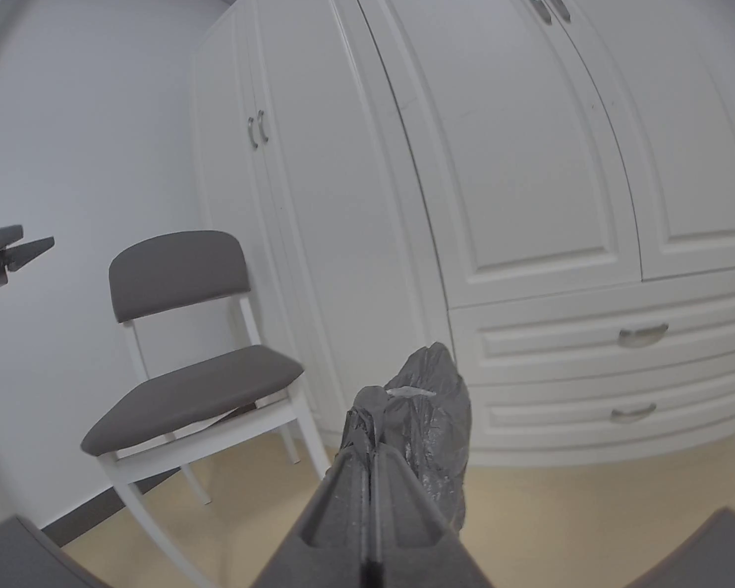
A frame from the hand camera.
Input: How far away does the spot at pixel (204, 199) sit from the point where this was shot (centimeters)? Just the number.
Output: 83.4
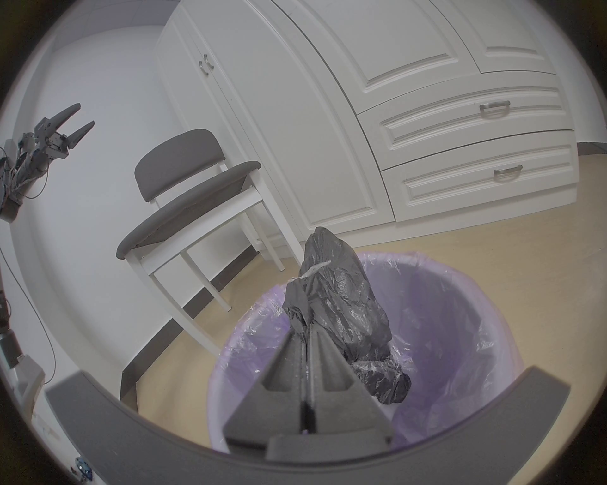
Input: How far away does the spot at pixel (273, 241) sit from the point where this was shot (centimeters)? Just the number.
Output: 87.8
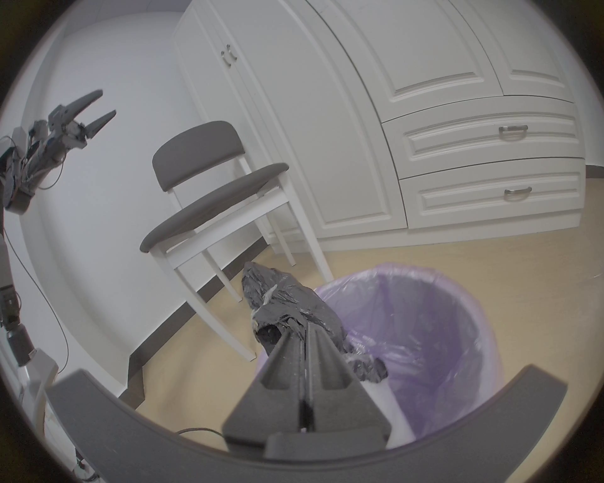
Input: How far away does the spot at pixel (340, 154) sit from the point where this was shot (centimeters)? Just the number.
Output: 51.2
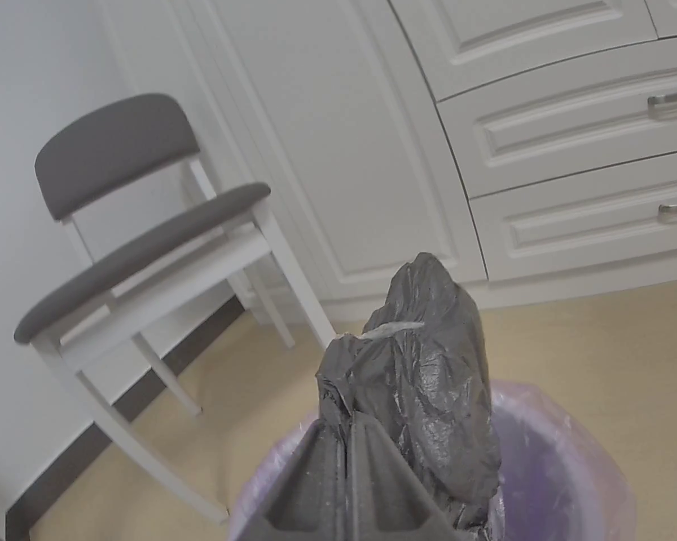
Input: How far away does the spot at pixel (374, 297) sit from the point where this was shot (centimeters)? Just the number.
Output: 73.5
